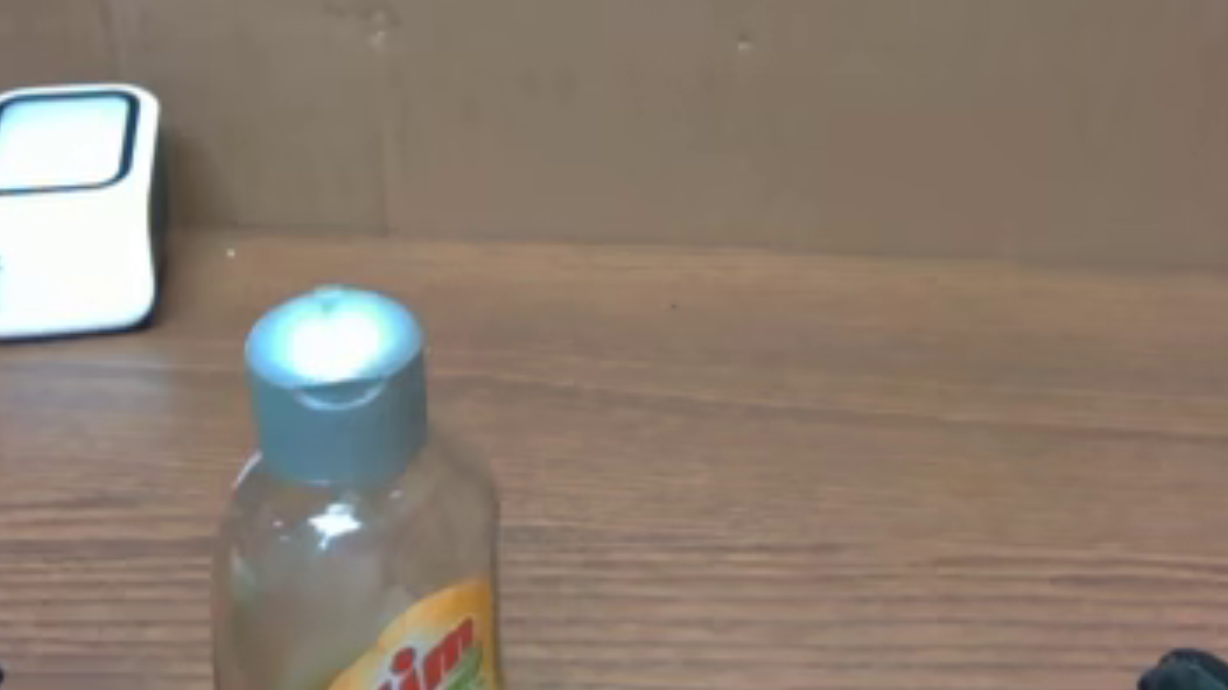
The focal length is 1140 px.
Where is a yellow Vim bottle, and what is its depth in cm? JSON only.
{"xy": [358, 660], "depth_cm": 20.7}
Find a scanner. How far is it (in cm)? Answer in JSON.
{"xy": [54, 215], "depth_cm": 51.2}
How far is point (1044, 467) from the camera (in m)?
0.446
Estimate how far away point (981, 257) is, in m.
0.623
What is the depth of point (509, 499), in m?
0.423
